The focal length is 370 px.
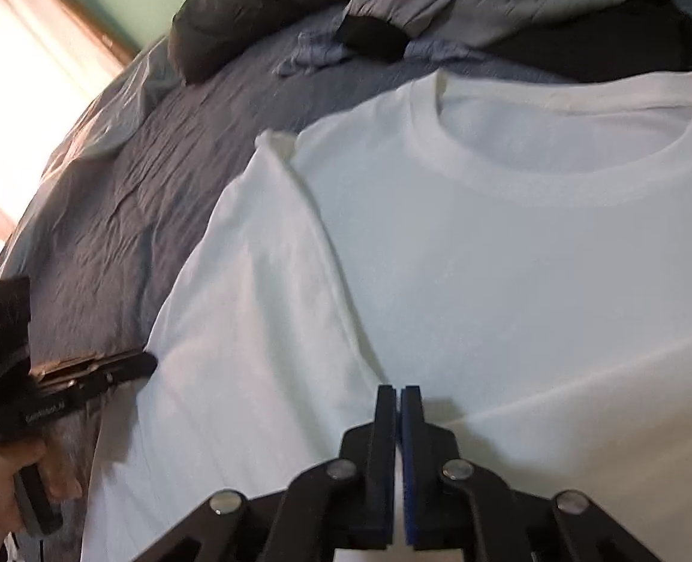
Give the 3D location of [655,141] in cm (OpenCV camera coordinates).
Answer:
(15.2, -7.5, 12.6)

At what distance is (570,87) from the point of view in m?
0.171

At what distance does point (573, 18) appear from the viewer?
0.198m

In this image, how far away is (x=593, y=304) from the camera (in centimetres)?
11.5

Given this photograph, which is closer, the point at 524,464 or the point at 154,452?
the point at 524,464

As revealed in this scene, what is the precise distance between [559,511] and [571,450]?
5.1cm

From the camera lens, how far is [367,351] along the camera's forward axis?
157mm

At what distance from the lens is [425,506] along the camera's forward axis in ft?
0.222

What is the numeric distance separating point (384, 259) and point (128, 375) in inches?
8.07

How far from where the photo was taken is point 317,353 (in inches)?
6.69

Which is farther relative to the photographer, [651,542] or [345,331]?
[345,331]

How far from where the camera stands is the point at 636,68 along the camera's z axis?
0.146m

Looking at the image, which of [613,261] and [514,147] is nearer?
[613,261]

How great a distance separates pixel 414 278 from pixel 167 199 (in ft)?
1.187

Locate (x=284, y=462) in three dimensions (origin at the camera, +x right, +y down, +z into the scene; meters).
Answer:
(-0.030, 0.080, 0.149)

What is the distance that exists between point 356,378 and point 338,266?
0.062 meters

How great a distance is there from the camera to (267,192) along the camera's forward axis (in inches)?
10.02

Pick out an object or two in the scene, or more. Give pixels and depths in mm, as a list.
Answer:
- sleeve (253, 263): 227 mm
- black garment (605, 41): 170 mm
